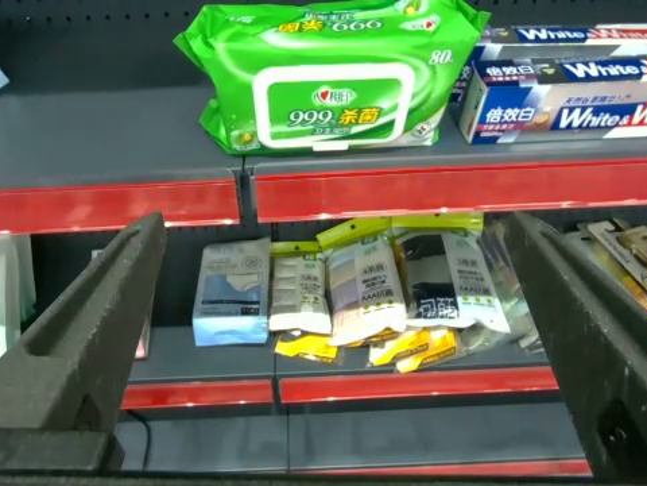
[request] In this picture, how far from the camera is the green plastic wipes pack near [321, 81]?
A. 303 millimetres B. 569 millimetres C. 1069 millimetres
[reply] A
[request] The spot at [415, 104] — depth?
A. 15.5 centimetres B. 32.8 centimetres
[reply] B
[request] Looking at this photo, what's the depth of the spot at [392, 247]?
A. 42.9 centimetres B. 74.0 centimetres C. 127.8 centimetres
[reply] B
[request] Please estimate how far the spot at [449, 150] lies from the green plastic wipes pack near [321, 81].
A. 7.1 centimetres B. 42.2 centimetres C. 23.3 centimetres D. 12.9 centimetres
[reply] D
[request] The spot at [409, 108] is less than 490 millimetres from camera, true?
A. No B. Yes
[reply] B
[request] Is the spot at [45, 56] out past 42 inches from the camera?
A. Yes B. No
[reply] B
